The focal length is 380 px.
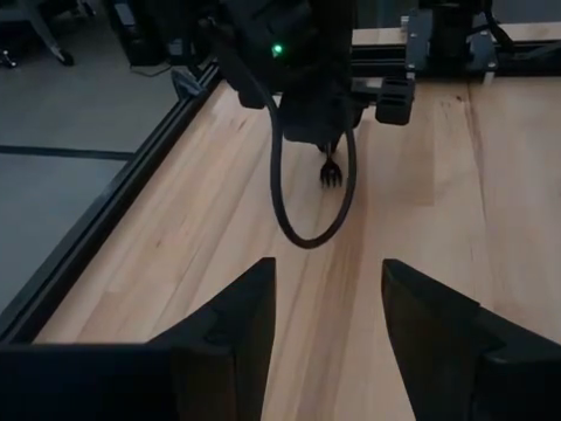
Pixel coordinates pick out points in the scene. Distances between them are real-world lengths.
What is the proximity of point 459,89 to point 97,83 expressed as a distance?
9.445ft

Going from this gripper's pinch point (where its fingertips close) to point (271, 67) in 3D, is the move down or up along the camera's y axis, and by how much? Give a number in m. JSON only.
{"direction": "up", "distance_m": 0.123}

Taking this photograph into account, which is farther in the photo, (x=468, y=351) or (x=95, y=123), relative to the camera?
(x=95, y=123)

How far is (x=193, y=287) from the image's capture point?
358 millimetres

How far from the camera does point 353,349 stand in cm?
28.9

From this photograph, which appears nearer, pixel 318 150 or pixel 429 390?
pixel 429 390

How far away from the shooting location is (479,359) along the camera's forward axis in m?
0.06

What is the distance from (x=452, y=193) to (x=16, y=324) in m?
0.43

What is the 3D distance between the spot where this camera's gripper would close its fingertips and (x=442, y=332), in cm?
4.0

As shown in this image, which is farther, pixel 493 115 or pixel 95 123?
pixel 95 123

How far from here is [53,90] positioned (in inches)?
111.78

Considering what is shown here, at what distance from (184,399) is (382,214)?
360 mm

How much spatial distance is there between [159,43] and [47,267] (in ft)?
9.12

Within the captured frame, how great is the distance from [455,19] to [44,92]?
308.6cm

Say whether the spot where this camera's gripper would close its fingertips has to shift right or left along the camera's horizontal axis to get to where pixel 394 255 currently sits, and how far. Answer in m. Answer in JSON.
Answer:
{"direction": "right", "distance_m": 0.088}

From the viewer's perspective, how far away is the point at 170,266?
1.249 ft

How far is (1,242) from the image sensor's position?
1.76 metres

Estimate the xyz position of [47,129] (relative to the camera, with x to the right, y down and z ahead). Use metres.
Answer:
(-1.448, -0.506, 2.438)

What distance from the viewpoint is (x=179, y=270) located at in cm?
37.5

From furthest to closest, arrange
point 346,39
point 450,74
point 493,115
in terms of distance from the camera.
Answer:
point 450,74 > point 493,115 > point 346,39

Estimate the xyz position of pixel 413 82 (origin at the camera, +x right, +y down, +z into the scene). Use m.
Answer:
(0.132, -0.127, 0.369)

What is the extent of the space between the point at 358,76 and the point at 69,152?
2088mm

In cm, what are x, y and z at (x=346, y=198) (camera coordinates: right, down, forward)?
(7.0, -1.3, 39.5)

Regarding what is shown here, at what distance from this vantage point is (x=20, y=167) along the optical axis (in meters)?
2.18

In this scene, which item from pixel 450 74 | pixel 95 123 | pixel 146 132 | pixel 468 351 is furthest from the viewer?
pixel 95 123

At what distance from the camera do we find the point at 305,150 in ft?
1.55

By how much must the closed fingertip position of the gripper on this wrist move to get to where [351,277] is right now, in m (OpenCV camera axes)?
(0.047, 0.040, 0.226)
